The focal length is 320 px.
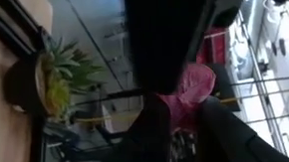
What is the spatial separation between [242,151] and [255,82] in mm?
4766

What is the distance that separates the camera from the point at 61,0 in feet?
10.099

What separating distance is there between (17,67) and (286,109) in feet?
14.877

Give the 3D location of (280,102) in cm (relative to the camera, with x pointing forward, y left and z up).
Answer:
(448.3, -186.8, -29.6)

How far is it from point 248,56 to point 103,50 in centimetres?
206.2

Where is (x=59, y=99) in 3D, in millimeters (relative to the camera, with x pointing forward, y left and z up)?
(464, 122, -26)

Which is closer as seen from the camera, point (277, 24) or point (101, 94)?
point (101, 94)

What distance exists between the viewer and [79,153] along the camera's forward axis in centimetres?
276.2

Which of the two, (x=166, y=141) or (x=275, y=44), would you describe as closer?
(x=166, y=141)

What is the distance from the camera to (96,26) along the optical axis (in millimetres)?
4113

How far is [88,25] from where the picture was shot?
12.461 feet

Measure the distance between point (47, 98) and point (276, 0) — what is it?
475.6 centimetres

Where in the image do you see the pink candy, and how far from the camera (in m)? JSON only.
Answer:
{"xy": [192, 82], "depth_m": 0.104}

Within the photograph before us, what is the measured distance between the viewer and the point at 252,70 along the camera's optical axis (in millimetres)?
4594

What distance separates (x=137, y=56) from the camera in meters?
0.085

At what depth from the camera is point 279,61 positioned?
4546 mm

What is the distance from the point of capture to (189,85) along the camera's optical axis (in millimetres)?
103

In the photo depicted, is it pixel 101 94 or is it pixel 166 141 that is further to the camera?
pixel 101 94
